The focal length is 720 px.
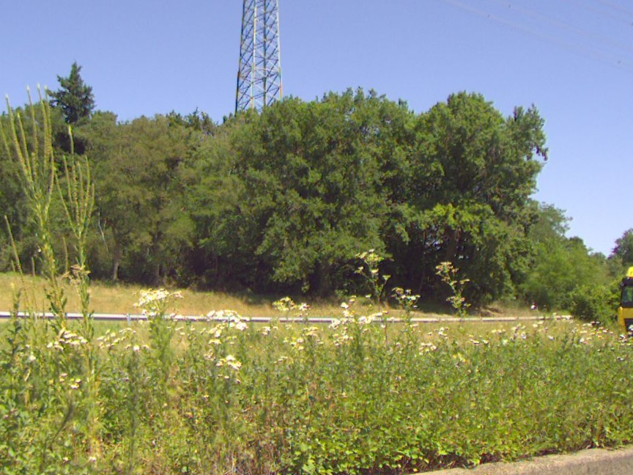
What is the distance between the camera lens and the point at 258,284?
70.5 meters

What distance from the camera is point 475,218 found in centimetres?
6252

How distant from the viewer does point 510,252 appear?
6005 cm

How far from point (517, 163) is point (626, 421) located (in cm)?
7008

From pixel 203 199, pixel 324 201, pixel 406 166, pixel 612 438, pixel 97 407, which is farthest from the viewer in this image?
pixel 203 199

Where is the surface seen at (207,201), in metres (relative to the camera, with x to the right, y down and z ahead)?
(-10.69, -3.40, 70.96)

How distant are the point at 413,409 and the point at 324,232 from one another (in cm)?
5422

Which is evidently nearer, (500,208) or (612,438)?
(612,438)

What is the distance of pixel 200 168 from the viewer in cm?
7619

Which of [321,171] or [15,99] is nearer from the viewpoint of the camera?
[15,99]

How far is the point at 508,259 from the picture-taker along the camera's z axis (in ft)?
206

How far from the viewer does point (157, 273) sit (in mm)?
74363

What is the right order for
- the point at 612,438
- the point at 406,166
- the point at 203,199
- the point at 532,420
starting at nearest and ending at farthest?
the point at 532,420 < the point at 612,438 < the point at 406,166 < the point at 203,199

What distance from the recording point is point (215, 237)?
70.0m

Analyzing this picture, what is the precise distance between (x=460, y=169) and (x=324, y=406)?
63.7m

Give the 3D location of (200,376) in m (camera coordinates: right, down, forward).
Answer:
(-0.49, 0.57, 3.03)

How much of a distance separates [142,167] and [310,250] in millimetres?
20843

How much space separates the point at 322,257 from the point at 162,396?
62.8 m

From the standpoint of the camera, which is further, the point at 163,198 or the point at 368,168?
the point at 163,198

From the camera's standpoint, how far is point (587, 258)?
2964 inches

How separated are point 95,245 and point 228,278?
54.1ft

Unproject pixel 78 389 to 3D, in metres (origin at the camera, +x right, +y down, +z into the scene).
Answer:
(-0.95, 0.58, 2.73)

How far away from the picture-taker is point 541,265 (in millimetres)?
70980
